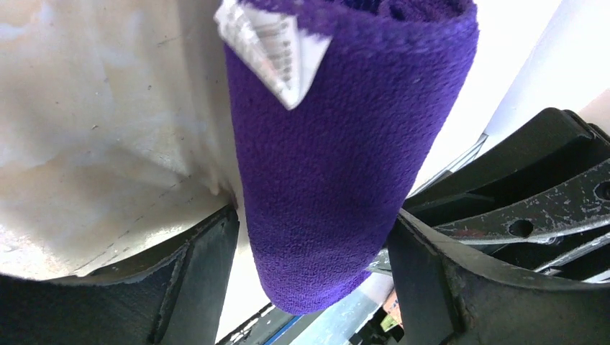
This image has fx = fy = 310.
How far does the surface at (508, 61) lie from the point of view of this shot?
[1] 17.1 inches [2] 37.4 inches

[1]

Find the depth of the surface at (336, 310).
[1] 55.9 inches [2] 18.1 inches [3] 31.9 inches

[2]

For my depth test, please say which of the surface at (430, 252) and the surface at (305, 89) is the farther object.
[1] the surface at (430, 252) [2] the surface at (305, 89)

[1]

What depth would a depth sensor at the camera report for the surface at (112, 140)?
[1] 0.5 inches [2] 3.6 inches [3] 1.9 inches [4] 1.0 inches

[2]

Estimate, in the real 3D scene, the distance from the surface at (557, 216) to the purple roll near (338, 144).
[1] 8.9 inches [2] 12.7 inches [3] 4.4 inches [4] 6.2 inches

[3]

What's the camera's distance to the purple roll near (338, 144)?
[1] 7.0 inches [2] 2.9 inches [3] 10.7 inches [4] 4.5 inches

[2]

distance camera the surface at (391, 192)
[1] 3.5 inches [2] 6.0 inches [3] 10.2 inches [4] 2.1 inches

[1]

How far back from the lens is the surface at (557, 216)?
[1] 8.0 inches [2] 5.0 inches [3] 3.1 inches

[2]

